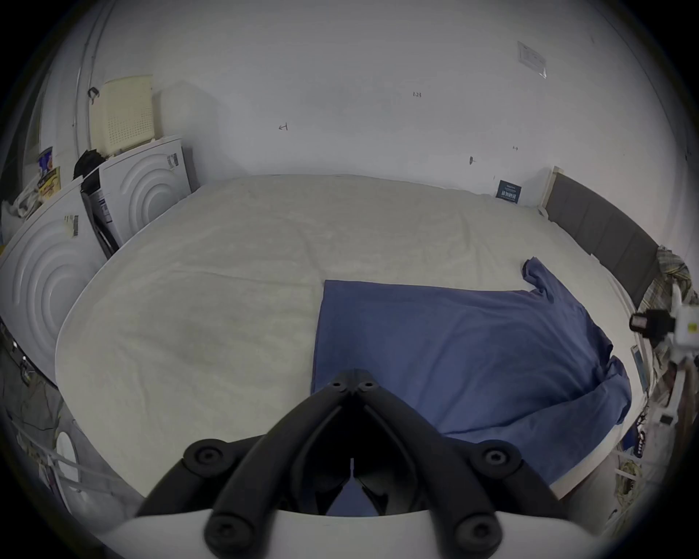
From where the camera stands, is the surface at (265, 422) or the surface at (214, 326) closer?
surface at (265, 422)
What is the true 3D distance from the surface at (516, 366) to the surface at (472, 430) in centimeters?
12.2
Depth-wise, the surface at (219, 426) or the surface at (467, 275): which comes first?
surface at (219, 426)
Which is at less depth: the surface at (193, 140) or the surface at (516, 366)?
surface at (516, 366)
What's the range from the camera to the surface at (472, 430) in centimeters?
15.9
